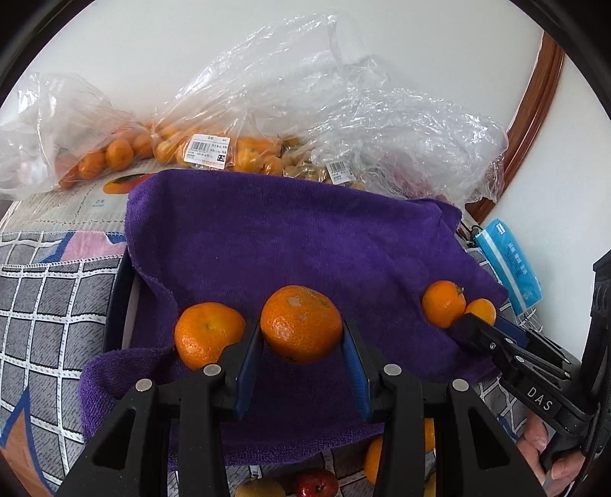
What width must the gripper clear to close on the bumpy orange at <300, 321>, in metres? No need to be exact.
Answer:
about 0.04 m
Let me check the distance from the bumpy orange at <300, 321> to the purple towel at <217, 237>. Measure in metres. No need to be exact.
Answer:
about 0.12 m
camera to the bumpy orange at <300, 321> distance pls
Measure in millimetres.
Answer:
about 98 mm
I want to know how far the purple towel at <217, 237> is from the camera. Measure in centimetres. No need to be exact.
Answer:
about 18 cm
